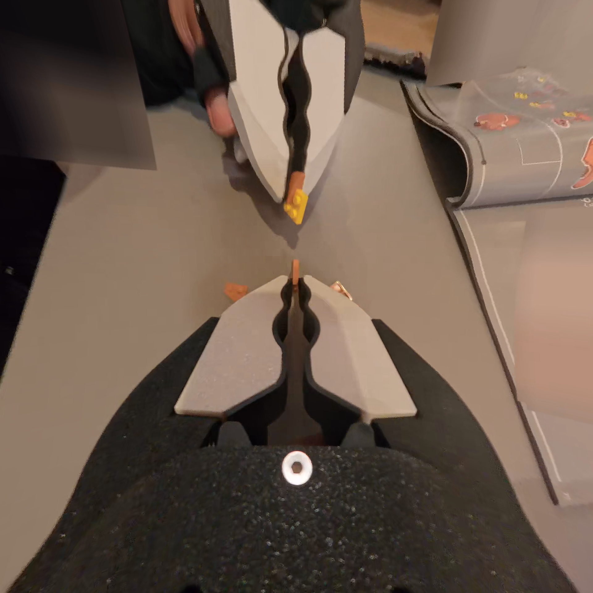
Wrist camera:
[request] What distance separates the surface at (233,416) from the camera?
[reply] about 63 mm
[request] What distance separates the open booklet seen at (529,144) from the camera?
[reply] about 162 mm
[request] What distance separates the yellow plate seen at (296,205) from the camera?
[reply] about 134 mm
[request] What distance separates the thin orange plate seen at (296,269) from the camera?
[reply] about 159 mm
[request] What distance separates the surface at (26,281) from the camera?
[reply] about 189 mm
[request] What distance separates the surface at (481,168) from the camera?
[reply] about 162 mm
